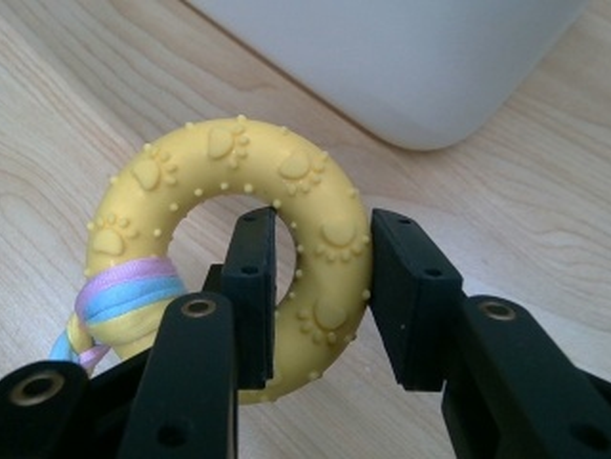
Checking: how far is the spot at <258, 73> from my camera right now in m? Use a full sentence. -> Along the camera's viewing axis, the spot at <258, 73> is 0.215m out.
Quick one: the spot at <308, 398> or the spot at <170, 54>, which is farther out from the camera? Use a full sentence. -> Comparing the spot at <308, 398> and the spot at <170, 54>, the more distant object is the spot at <170, 54>.
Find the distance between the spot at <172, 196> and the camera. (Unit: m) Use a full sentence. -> Relative to the camera, the spot at <172, 196> sits at a depth of 0.096m.
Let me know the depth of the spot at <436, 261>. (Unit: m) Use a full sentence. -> From the viewpoint of this photo, the spot at <436, 261> is 0.080m away.
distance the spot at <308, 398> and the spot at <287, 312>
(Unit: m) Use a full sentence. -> In the real scene, the spot at <308, 398> and the spot at <287, 312> are separated by 0.081m, point to point.
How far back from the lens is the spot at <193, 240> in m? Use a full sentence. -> The spot at <193, 240> sits 0.183m from the camera.
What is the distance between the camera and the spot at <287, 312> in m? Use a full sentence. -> The distance from the camera to the spot at <287, 312> comes out to 0.096m.
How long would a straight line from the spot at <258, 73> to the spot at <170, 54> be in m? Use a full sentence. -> The distance of the spot at <258, 73> from the spot at <170, 54> is about 0.049m.
